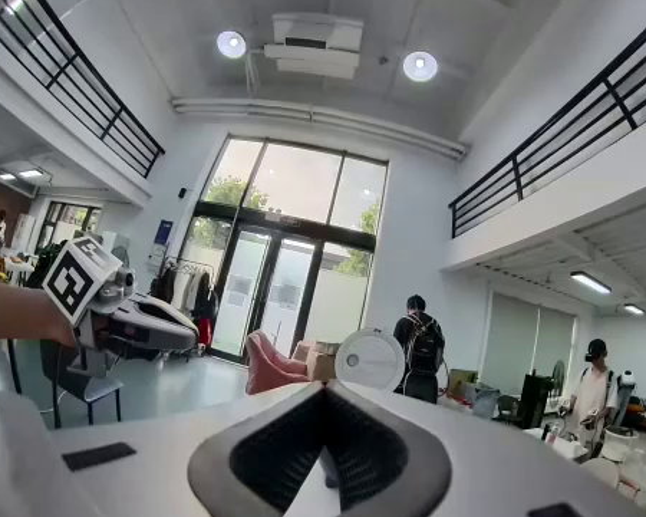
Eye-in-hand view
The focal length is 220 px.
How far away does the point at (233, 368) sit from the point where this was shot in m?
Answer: 2.95 metres
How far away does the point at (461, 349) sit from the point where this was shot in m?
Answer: 3.08 metres
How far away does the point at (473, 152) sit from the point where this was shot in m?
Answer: 3.28 metres
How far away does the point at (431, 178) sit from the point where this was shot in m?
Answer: 3.81 metres
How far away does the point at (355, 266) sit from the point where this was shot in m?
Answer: 3.68 metres
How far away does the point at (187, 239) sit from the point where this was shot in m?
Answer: 3.67 metres
